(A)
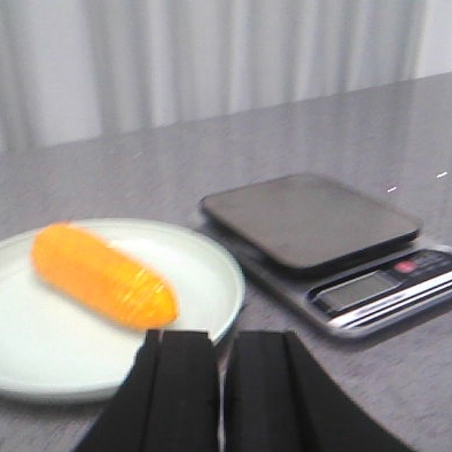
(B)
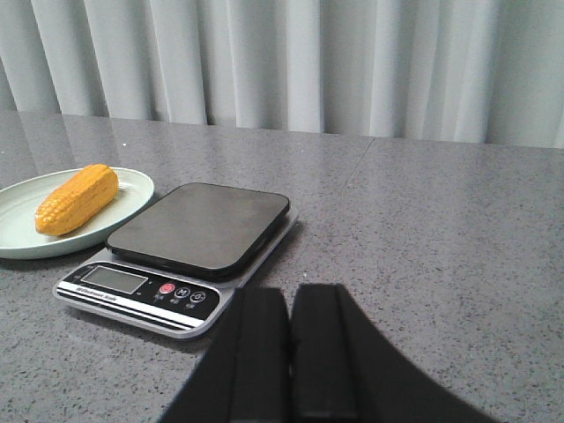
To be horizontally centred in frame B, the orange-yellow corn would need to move right.
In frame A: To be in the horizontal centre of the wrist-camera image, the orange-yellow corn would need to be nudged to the right.
